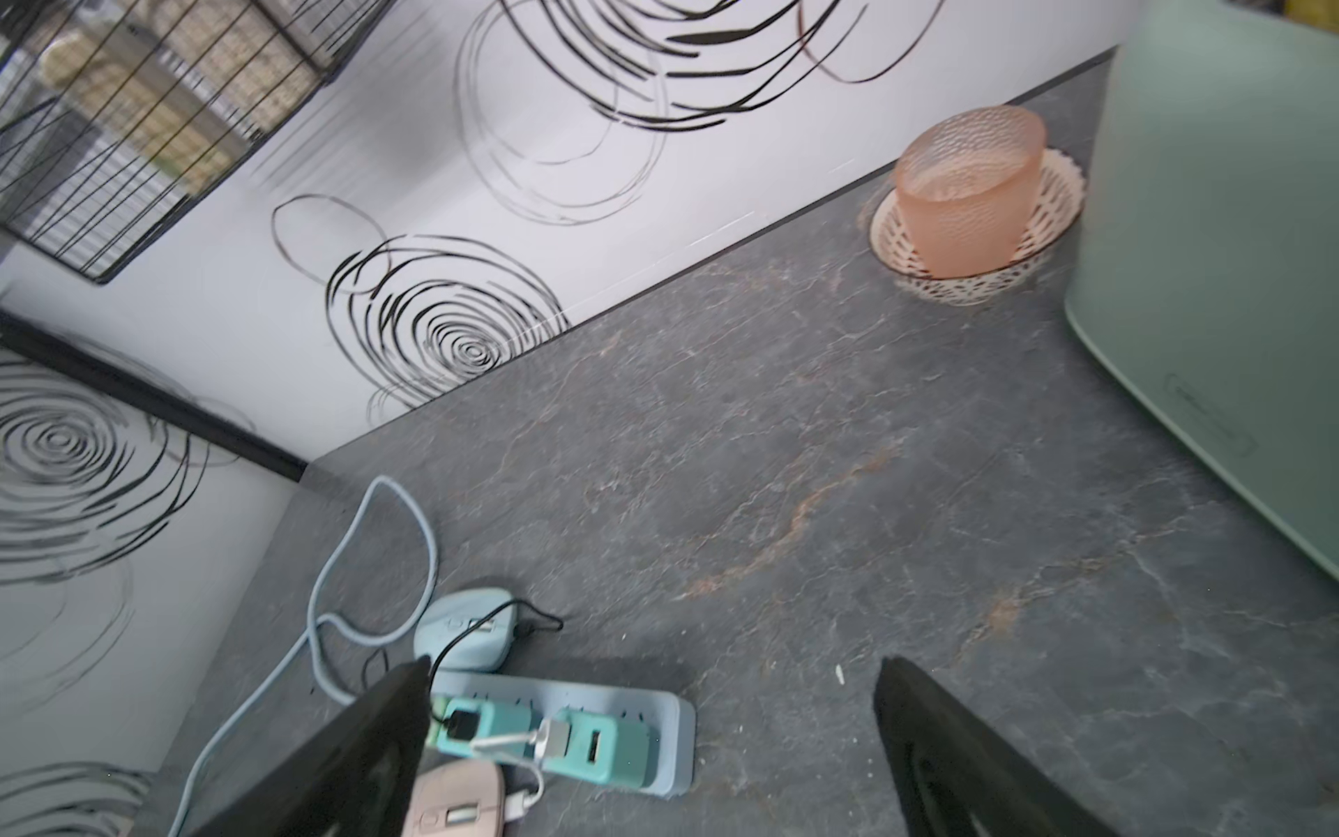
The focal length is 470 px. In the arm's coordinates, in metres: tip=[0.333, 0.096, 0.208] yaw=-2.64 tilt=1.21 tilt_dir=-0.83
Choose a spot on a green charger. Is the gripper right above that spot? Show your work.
Green charger: pixel (607, 754)
Spot straight below the gripper: (874, 766)
Error right in the picture ≈ -0.102 m
Error up in the picture ≈ 0.003 m
Picture right, in the arm's axes = (cos(yaw), sin(yaw)) = (cos(-2.64), sin(-2.64)) = (-0.877, -0.481)
Picture up, in the arm's axes = (-sin(yaw), cos(yaw)) = (0.481, -0.877)
Move = error right × picture right + error up × picture up = -0.102 × (-0.877, -0.481) + 0.003 × (0.481, -0.877) = (0.091, 0.046) m
Target = tip + move = (0.333, 0.096) + (0.091, 0.046) = (0.424, 0.142) m
Distance to move = √(0.091² + 0.046²) = 0.102 m
Lined up (within 0.02 m)? 0.102 ≥ 0.02, so no
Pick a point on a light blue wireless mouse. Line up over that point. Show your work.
Light blue wireless mouse: pixel (481, 652)
Spot straight below the gripper: (874, 766)
Error right in the picture ≈ -0.258 m
Error up in the picture ≈ 0.072 m
Picture right, in the arm's axes = (cos(yaw), sin(yaw)) = (cos(-2.64), sin(-2.64)) = (-0.877, -0.481)
Picture up, in the arm's axes = (-sin(yaw), cos(yaw)) = (0.481, -0.877)
Move = error right × picture right + error up × picture up = -0.258 × (-0.877, -0.481) + 0.072 × (0.481, -0.877) = (0.261, 0.061) m
Target = tip + move = (0.333, 0.096) + (0.261, 0.061) = (0.594, 0.157) m
Distance to move = √(0.261² + 0.061²) = 0.268 m
Already lined up (within 0.02 m)? 0.268 ≥ 0.02, so no
